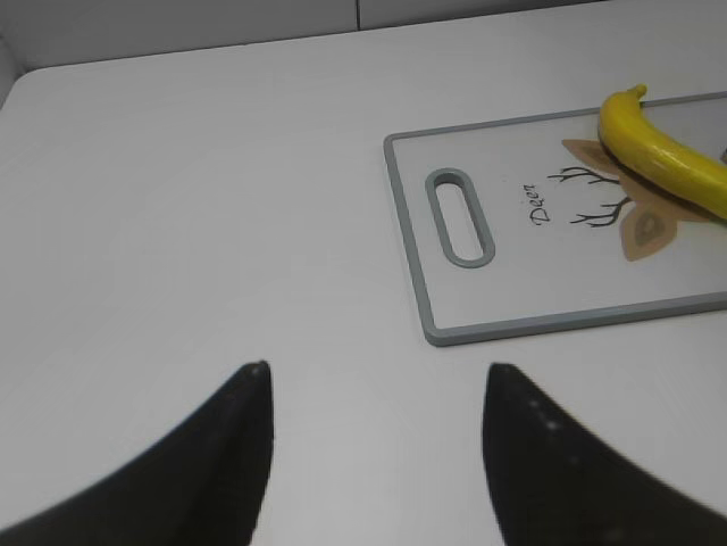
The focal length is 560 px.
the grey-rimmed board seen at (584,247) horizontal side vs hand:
Right
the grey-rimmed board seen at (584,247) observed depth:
42.4 centimeters
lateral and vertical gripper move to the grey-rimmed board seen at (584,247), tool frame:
Right: 16.1 centimeters and down: 6.9 centimeters
